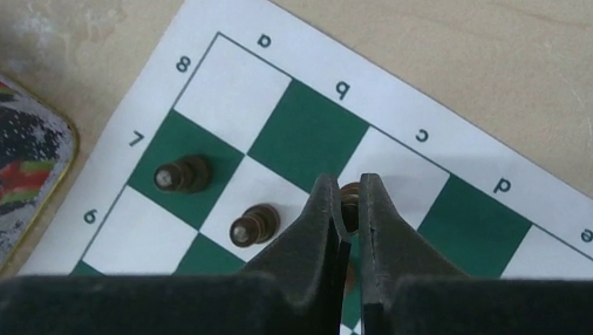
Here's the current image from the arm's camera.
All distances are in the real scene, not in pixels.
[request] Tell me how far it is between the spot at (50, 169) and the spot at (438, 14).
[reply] Around 6.6in.
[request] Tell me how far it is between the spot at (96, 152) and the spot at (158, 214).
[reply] Around 1.5in.
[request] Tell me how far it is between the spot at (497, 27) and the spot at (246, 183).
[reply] Around 4.7in.
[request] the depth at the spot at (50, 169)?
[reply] It's about 8.5in away.
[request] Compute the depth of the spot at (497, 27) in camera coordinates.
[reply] It's about 7.6in away.
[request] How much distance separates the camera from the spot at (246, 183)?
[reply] 8.3in from the camera.
